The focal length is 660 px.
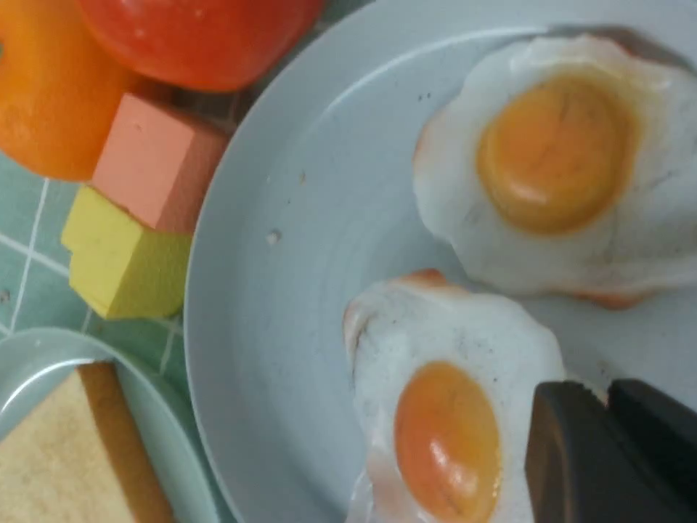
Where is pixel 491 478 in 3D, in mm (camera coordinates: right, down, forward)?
(31, 47, 142)

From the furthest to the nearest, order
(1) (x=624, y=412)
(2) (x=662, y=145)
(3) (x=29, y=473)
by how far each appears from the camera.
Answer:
1. (3) (x=29, y=473)
2. (2) (x=662, y=145)
3. (1) (x=624, y=412)

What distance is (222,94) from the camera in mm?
242

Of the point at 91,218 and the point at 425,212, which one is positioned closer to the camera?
the point at 425,212

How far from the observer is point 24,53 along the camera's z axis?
21.0 cm

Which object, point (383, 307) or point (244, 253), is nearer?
point (383, 307)

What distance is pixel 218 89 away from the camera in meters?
0.207

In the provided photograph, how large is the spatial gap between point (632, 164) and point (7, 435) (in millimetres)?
256

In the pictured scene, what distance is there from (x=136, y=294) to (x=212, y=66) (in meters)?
0.085

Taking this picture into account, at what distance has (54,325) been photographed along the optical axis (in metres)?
0.293

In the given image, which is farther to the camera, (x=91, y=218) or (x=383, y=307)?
(x=91, y=218)

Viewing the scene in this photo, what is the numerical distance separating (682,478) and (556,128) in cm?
11.1

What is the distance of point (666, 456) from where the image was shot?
8.9 cm

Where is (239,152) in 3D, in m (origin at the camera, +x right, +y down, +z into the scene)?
(-0.036, -0.036, 0.217)

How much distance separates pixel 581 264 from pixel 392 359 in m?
0.056

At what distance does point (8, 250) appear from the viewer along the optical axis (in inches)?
12.30

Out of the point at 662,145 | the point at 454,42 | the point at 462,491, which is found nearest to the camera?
the point at 462,491

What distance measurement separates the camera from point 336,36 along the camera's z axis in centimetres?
20.0

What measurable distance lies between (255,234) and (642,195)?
12.1 centimetres

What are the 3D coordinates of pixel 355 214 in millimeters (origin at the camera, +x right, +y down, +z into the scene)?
(2, -15, 212)

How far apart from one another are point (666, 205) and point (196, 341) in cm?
14.8

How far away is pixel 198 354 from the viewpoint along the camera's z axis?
8.77 inches

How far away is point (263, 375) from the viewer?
0.739 ft
